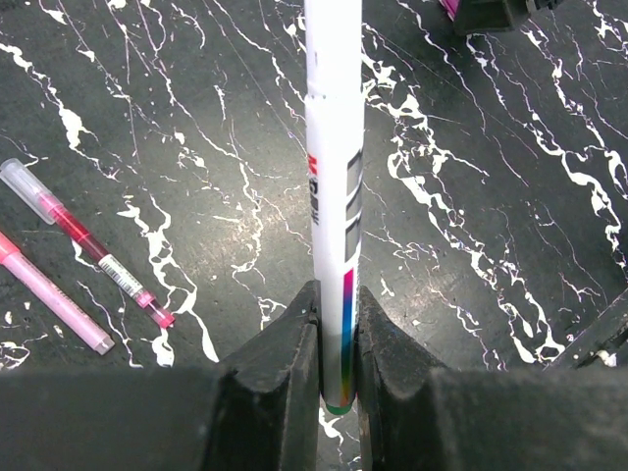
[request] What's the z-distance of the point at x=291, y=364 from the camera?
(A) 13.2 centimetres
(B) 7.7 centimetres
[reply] (B)
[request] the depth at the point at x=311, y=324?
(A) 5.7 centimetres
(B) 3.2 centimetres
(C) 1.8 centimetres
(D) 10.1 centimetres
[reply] (D)
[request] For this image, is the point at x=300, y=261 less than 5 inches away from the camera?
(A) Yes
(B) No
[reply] (B)
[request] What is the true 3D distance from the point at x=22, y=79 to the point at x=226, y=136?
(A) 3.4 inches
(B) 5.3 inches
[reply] (B)
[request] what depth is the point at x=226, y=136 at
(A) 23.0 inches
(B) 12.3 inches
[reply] (B)
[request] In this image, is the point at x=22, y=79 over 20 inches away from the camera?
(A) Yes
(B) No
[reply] (B)
